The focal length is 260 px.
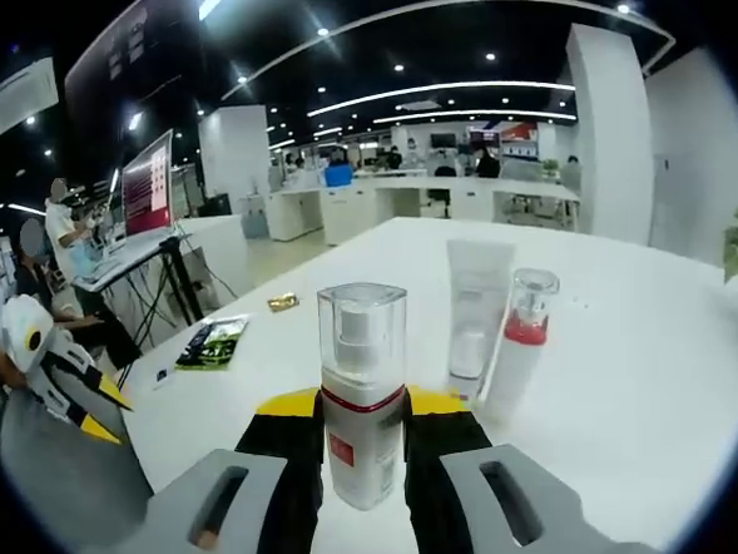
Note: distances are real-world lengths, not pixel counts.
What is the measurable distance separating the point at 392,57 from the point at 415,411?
14.781 feet

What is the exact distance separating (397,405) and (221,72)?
4366 mm

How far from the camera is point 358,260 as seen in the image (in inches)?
27.97

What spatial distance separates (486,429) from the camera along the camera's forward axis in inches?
8.83

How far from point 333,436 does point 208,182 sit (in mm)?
5240

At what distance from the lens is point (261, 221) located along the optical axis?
12.930ft

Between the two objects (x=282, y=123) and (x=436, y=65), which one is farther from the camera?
(x=282, y=123)

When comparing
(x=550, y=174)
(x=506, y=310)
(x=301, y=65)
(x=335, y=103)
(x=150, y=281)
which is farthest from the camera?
(x=335, y=103)

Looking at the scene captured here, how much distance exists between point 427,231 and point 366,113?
5.515 metres

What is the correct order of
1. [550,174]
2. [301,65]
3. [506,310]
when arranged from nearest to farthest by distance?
[506,310] → [301,65] → [550,174]

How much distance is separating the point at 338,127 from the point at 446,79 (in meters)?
2.681

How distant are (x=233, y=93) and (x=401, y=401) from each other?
5.083 metres

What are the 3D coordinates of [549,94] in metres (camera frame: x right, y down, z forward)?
(3.800, -3.761, 3.537)

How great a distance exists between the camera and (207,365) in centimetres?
35.1

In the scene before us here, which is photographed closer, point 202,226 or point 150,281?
point 150,281

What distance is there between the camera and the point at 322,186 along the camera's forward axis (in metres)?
3.167

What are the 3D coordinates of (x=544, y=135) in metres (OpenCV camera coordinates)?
(3.926, -3.101, 4.306)

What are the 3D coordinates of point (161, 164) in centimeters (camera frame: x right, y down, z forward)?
(-47.8, -25.8, 42.9)

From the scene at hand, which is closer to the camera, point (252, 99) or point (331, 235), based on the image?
point (331, 235)

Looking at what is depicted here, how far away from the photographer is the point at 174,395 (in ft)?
0.934

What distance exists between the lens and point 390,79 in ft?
12.529

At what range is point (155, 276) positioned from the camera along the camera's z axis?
134.5cm

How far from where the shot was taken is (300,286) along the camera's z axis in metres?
0.600
